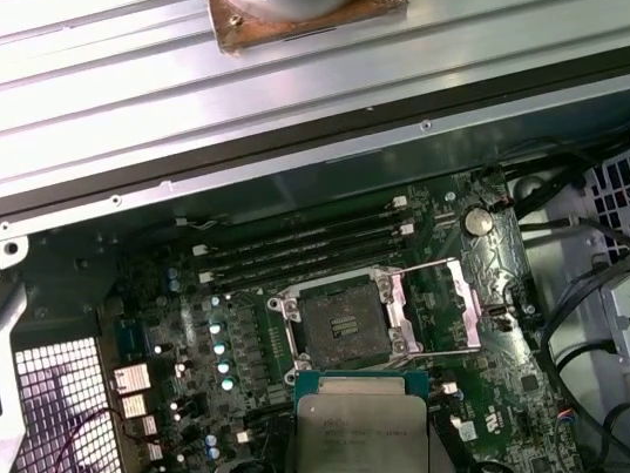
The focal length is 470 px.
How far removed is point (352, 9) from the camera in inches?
14.79

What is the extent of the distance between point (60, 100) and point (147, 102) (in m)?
0.07

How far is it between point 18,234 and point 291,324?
186 millimetres

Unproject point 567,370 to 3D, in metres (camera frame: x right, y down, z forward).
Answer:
(0.190, 0.101, 0.338)

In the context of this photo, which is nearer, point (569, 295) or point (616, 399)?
point (569, 295)

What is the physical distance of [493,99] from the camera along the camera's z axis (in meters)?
0.20

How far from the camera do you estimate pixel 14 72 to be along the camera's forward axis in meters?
0.40

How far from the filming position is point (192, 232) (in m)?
0.34

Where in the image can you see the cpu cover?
(437, 306)

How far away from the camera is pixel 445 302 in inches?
13.27

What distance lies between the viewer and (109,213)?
20.5cm

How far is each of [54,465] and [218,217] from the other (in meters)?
0.18

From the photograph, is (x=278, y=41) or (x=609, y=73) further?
(x=278, y=41)

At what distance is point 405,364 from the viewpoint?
333mm

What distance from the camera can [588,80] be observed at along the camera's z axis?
19.6 centimetres

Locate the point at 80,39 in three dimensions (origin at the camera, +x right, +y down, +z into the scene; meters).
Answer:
(-0.195, -0.164, 0.398)

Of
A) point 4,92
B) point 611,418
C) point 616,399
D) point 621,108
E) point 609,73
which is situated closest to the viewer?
point 609,73

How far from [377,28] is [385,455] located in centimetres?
33.9
